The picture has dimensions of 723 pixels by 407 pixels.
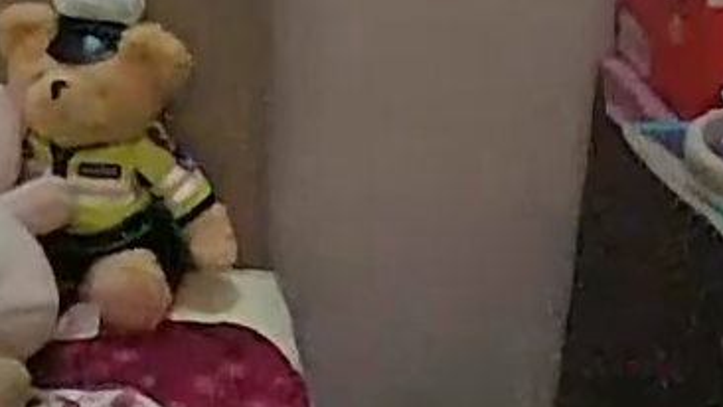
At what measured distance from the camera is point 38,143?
903 mm

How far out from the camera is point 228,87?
93.8 centimetres

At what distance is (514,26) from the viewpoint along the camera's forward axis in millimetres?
1239

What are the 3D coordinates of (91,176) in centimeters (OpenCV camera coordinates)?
(-21.4, -2.1, 91.9)

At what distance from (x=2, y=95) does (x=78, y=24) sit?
8.1 cm

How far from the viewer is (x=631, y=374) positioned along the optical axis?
83.6 centimetres

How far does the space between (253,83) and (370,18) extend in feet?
0.361

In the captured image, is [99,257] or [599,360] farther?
[99,257]

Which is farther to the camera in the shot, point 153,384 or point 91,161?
point 91,161

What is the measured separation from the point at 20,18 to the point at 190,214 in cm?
20.6

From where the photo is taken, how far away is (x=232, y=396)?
855 mm

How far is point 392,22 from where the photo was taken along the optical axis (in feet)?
3.341

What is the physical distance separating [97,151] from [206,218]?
4.05 inches

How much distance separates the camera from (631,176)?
2.588 feet

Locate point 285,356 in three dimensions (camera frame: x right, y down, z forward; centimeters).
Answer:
(-6.1, 12.2, 93.9)

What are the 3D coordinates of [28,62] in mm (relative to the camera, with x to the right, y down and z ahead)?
(-244, -104, 846)

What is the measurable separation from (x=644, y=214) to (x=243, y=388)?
315 millimetres

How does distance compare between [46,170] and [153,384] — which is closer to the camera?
[153,384]

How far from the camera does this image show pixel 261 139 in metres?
1.024

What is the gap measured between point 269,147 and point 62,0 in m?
0.234

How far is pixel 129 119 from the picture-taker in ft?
2.934
